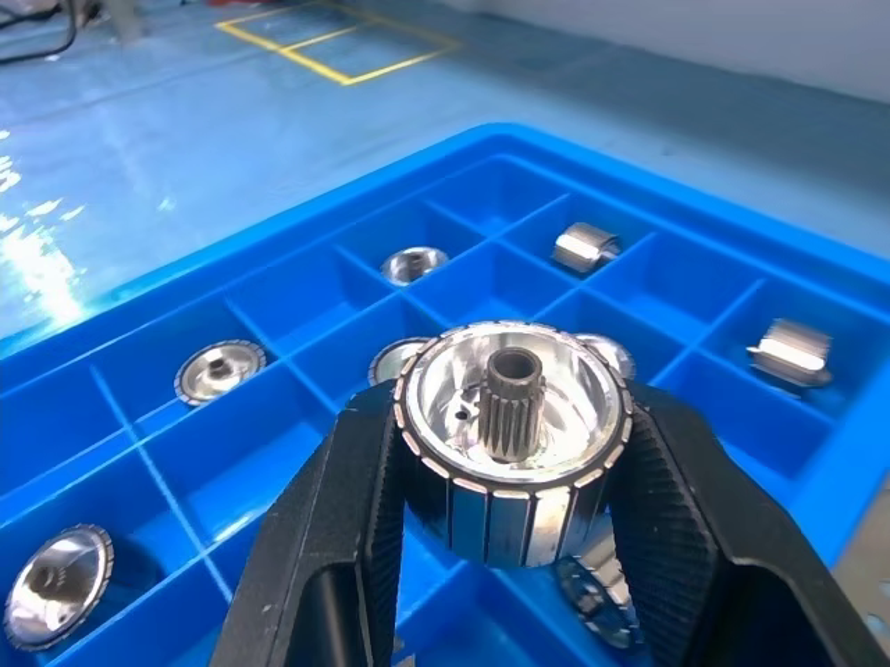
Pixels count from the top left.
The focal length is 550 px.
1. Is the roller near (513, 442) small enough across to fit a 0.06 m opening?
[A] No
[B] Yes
B
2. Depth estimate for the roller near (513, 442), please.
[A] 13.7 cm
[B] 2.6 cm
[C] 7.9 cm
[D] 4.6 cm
C
